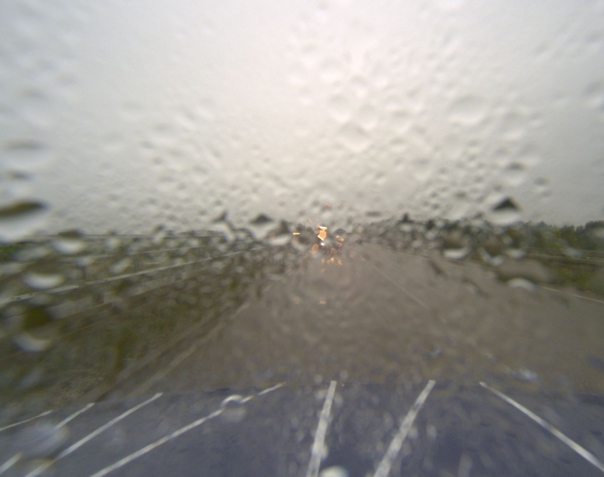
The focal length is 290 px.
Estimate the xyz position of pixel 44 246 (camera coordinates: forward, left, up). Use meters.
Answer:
(7.27, 5.71, -0.17)

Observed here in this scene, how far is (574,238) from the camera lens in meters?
13.8

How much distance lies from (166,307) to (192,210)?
31.7 ft

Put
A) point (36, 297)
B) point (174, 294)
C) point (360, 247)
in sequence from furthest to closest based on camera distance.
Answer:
point (360, 247) → point (36, 297) → point (174, 294)

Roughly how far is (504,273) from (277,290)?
322 inches

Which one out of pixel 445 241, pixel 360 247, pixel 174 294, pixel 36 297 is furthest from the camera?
pixel 360 247

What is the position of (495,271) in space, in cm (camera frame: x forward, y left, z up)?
(1052, -754, -128)

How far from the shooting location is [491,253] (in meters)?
11.3

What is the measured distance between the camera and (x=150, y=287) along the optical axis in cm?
511

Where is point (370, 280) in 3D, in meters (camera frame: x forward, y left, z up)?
(9.88, -2.42, -1.47)

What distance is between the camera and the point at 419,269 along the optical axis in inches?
478

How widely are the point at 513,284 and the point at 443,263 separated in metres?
5.90

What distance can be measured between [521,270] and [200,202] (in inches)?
523

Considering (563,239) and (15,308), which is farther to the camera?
(563,239)

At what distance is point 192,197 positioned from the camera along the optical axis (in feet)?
46.0

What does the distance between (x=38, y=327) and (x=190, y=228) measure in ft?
36.3

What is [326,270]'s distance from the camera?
1267cm

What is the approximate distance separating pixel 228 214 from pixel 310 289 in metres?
7.32

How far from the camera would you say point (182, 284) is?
21.9ft

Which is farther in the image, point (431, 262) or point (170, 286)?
point (431, 262)

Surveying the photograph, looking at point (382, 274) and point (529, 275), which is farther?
point (382, 274)

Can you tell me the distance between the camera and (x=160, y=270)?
1132 cm

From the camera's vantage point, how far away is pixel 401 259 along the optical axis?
1724cm
